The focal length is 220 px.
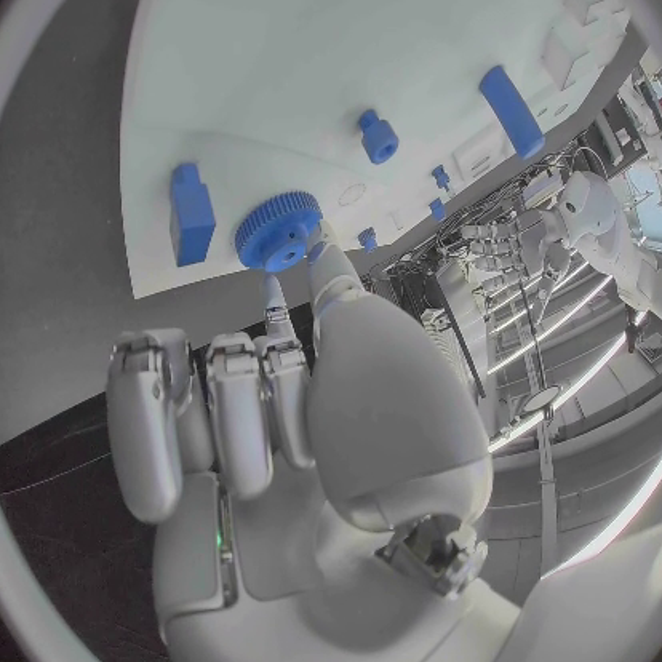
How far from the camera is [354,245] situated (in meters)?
0.27

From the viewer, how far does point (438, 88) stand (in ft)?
0.20

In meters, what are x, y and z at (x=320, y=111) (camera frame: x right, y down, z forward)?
(-0.004, -0.060, 0.058)

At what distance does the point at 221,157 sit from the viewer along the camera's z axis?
0.07m

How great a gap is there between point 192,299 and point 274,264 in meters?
0.11

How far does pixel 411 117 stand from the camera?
0.08 metres

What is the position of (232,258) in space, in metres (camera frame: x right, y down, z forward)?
(-0.072, -0.041, 0.143)

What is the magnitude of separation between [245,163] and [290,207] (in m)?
0.04

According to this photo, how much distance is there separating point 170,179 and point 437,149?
17.8cm

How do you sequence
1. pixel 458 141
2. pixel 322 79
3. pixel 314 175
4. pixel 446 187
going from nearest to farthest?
pixel 322 79 < pixel 314 175 < pixel 458 141 < pixel 446 187

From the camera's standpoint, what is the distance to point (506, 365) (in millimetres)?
3645

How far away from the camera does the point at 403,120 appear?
0.08 metres

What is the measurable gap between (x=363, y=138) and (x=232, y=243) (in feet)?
0.32

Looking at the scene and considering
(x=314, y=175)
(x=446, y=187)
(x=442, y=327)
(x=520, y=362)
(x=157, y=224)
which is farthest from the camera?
(x=520, y=362)

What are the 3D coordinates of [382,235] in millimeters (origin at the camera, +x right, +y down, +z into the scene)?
(77, -112, 299)

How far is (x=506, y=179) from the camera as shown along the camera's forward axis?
36.7 centimetres

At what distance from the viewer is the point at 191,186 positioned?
0.198ft

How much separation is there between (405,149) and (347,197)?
0.05 metres

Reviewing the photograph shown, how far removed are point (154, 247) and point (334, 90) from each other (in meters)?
0.10

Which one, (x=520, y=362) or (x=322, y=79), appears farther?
(x=520, y=362)

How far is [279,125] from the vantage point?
0.186 feet

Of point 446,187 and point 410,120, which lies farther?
point 446,187
